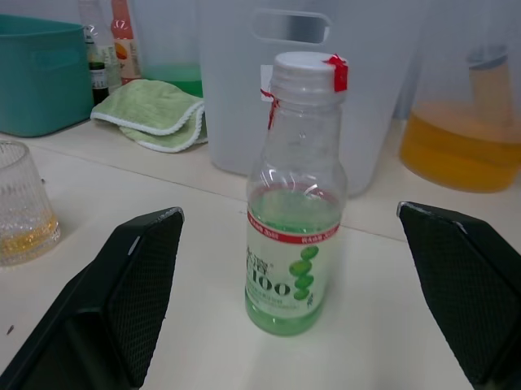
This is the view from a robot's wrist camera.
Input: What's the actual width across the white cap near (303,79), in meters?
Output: 0.031 meters
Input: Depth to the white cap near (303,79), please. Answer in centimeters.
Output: 15.2 centimeters
